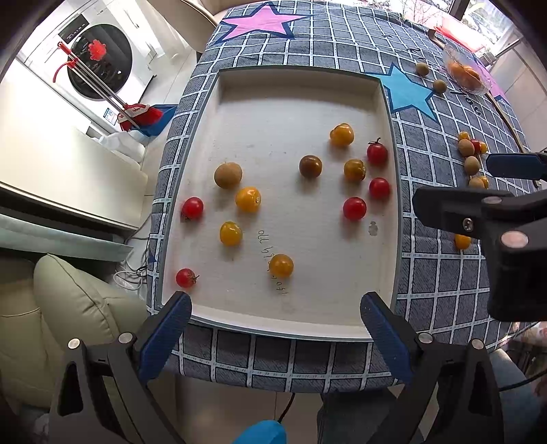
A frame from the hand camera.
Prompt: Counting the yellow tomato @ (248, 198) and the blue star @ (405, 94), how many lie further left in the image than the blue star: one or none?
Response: One.

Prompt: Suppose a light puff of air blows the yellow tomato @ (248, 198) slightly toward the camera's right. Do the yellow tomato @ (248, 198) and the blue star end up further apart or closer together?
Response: Closer together.

